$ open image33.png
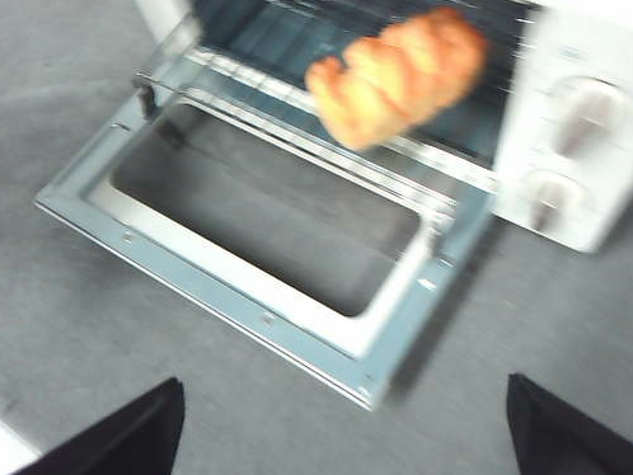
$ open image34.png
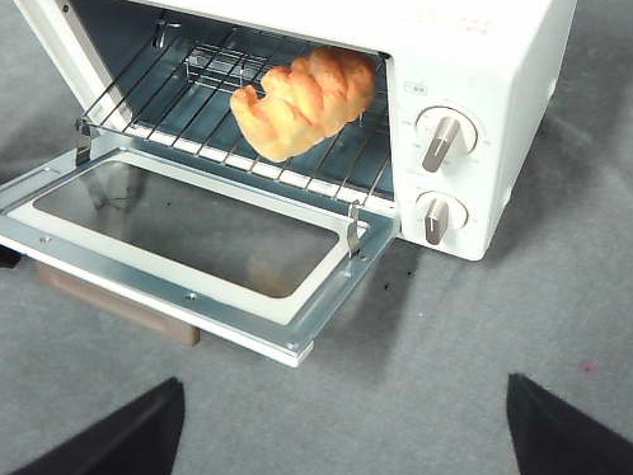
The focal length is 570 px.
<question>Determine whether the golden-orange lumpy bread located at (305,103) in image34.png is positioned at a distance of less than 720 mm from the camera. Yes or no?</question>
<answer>yes</answer>
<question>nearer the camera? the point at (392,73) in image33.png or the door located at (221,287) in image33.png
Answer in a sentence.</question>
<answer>When the point at (392,73) in image33.png and the door located at (221,287) in image33.png are compared by distance to the camera, the closer is the point at (392,73) in image33.png.</answer>
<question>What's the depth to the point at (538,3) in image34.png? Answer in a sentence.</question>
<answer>From where the picture was taken, the point at (538,3) in image34.png is about 304 mm away.</answer>
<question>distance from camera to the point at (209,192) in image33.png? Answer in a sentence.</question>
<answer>The estimated depth of the point at (209,192) in image33.png from the camera is 471 mm.</answer>
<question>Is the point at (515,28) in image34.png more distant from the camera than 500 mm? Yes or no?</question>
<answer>no</answer>
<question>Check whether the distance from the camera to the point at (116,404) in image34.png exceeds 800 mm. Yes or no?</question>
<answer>no</answer>
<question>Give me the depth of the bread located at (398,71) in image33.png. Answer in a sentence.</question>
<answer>Looking through the camera, the bread located at (398,71) in image33.png is about 340 mm away.</answer>
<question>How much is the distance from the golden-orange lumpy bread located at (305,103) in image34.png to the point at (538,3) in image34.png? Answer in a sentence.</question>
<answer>The distance separating the golden-orange lumpy bread located at (305,103) in image34.png and the point at (538,3) in image34.png is roughly 153 mm.</answer>
